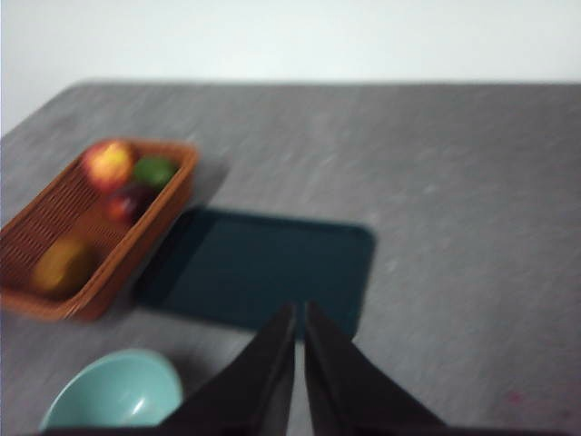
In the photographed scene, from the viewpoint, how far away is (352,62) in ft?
2.379

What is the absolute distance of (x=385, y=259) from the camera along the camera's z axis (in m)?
0.464

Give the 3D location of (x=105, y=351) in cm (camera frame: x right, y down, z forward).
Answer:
(-20.7, 14.5, 44.4)

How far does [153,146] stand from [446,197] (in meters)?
0.404

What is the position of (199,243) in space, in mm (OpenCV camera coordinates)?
(-127, 35, 527)

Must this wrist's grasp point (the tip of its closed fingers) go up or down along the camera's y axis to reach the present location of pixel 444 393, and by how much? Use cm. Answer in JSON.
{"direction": "down", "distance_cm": 12.4}

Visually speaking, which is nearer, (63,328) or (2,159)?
(63,328)

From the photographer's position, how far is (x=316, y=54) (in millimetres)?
735

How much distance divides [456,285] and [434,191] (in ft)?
0.469

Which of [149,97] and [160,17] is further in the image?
[149,97]

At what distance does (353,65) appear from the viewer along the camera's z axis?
72.9cm

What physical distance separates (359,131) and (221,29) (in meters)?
0.340

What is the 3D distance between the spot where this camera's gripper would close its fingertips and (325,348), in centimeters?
3.3

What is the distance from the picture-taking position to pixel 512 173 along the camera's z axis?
1.716 feet

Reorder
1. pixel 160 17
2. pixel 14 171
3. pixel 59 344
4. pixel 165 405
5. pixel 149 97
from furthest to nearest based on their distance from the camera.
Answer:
pixel 149 97, pixel 160 17, pixel 14 171, pixel 59 344, pixel 165 405

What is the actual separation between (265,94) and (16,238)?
18.21 inches

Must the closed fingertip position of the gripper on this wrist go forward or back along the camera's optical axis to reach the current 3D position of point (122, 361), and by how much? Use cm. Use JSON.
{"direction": "forward", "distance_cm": 24.6}

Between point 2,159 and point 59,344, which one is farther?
point 2,159

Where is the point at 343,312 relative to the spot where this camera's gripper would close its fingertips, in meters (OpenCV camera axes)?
(0.046, 0.069, 0.300)

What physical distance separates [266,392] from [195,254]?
45.5 centimetres

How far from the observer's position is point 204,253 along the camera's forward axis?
0.512 m

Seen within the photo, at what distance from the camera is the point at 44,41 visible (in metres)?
0.908

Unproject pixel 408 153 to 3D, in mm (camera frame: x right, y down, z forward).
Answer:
(158, -91, 584)

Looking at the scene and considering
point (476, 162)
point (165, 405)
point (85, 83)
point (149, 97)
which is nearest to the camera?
point (165, 405)

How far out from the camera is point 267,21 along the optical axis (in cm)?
72.1

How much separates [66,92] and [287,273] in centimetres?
77.2

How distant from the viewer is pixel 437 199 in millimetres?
514
